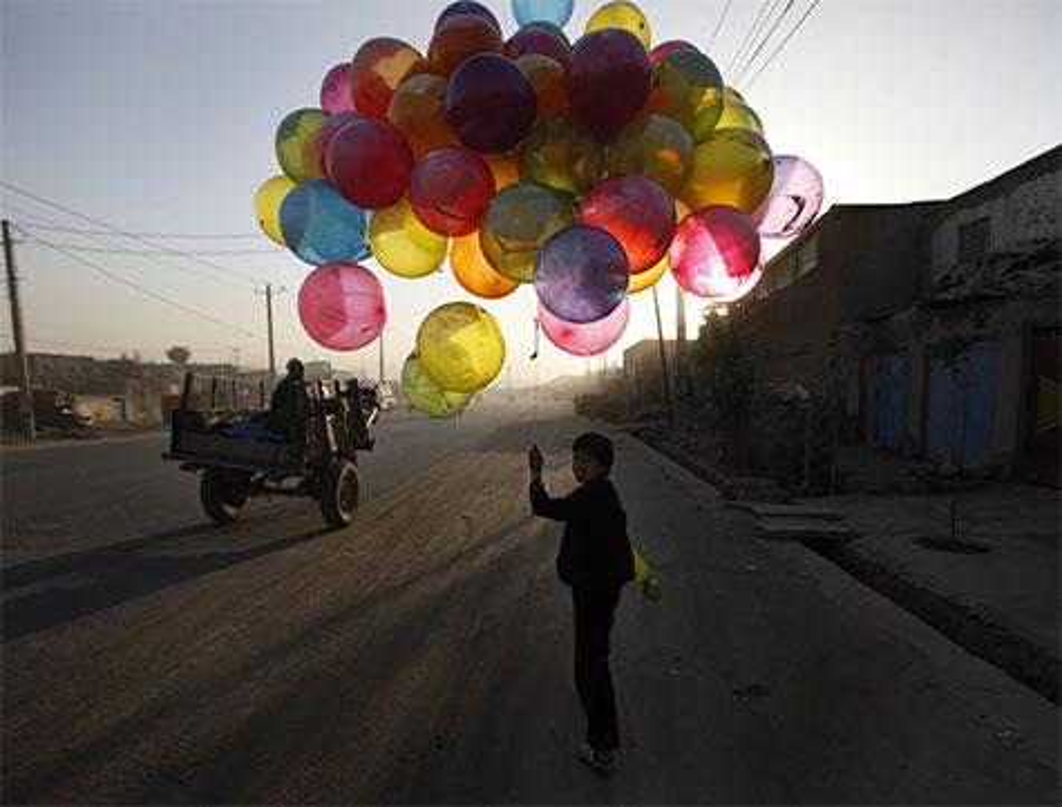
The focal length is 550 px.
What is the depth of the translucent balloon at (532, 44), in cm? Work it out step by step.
Edges: (503, 45), (569, 51)
Real span ≈ 35.0 cm
Span in pixels = √((569 - 503)² + (51 - 45)²) = 66 px
Distance from the camera = focal length · real span / span in pixels = 550 · 35.0 / 66 = 291.7 cm
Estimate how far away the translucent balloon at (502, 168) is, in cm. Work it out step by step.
Edges: (492, 155), (499, 191)
Real span ≈ 19.7 cm
Span in pixels = √((499 - 492)² + (191 - 155)²) = 37 px
Distance from the camera = focal length · real span / span in pixels = 550 · 19.7 / 37 = 292.8 cm
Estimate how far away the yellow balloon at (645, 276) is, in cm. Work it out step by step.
Edges: (627, 289), (668, 266)
Real span ≈ 27.3 cm
Span in pixels = √((668 - 627)² + (289 - 266)²) = 47 px
Distance from the camera = focal length · real span / span in pixels = 550 · 27.3 / 47 = 319.5 cm
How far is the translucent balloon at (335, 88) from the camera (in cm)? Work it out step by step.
Edges: (337, 64), (337, 113)
Real span ≈ 30.3 cm
Span in pixels = 113 - 64 = 49 px
Distance from the camera = focal length · real span / span in pixels = 550 · 30.3 / 49 = 340.1 cm
